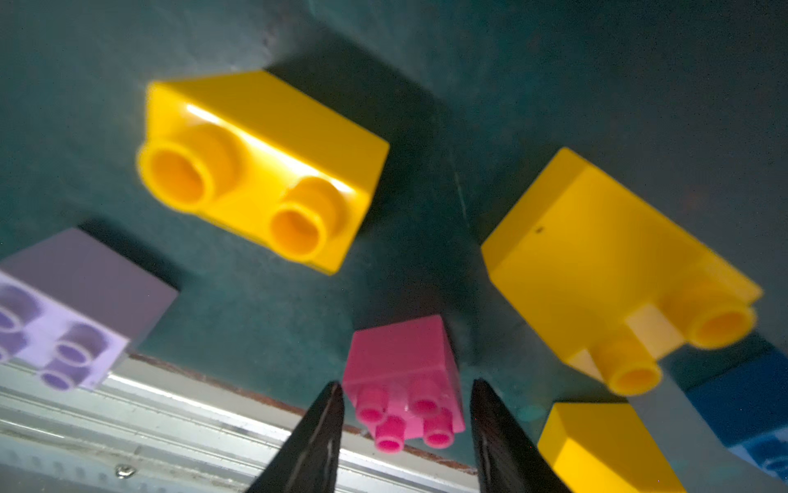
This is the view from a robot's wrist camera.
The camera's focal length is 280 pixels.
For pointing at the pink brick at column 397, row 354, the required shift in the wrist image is up.
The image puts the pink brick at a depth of 8 centimeters.
